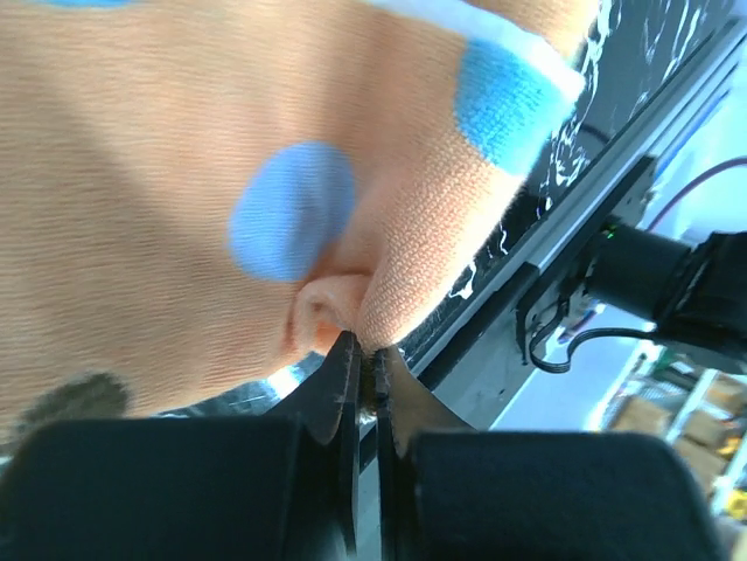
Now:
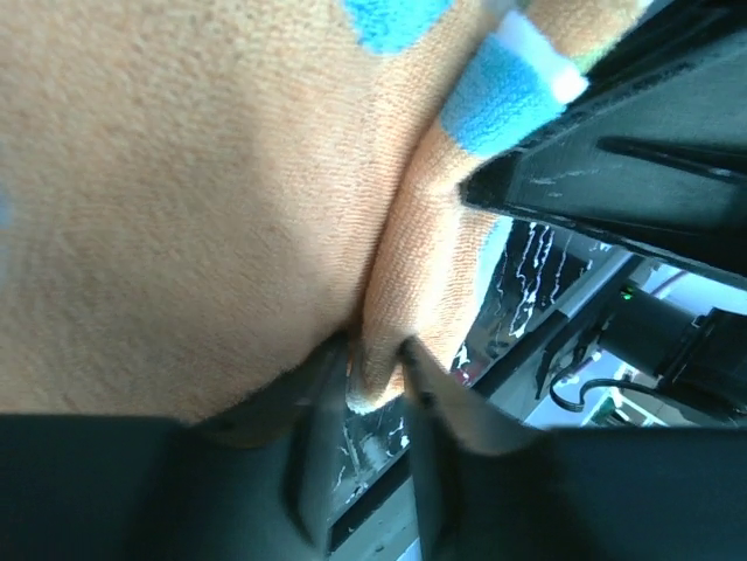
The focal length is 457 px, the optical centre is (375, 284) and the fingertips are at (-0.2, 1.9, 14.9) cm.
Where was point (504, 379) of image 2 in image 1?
[466, 350]
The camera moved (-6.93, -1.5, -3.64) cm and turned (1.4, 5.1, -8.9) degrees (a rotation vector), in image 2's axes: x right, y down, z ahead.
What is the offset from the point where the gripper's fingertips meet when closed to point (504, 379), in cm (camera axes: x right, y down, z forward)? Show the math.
Same point in image 1: (466, 350)
Lens distortion: small
Without the rotation = (466, 350) rotated by (-1.4, -5.1, 8.9) degrees = (413, 371)
Disparity in x = 413 - 504 = -91 px
Pixels from centre = 413 - 375 = 38 px
Depth = (focal length * move right - pixels from centre * move ahead) / disparity = (457 * (-6.93) - 38 * (-3.64)) / (-91) = (-3167.01 - (-138.32)) / (-91) = -3028.69 / (-91) = 33.3 cm
Right of the camera = (x - centre x) * depth / focal length = (504 - 375) * 33.3 / 457 = 9.4 cm
Down from the camera = (y - centre y) * depth / focal length = (379 - 284) * 33.3 / 457 = 6.9 cm
From the fingertips = (right, down, depth) - fingertips = (9.4, 6.9, 33.3) - (-0.2, 1.9, 14.9) = (9.6, 5.0, 18.4) cm
Is that point where the fingertips would close? no
